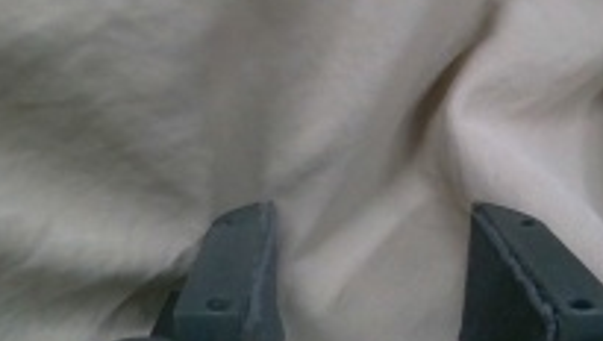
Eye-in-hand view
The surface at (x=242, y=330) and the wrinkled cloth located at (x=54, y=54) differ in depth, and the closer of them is the surface at (x=242, y=330).
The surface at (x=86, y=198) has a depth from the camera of 9.4 cm.
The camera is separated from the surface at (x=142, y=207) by 9.6 cm.
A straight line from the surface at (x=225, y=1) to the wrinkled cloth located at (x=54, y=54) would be 2.6 cm long.
